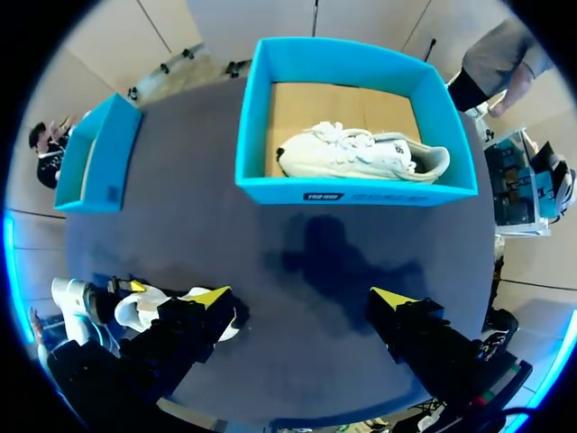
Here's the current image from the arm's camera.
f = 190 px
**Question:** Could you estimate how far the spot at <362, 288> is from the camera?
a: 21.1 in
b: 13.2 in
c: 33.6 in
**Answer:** b

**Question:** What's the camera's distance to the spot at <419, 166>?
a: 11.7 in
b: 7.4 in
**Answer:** a

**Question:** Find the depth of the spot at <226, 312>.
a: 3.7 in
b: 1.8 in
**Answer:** a

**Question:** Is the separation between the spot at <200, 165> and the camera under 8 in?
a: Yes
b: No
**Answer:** b

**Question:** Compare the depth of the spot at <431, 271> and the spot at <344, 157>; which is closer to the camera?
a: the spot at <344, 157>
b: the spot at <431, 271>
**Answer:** a

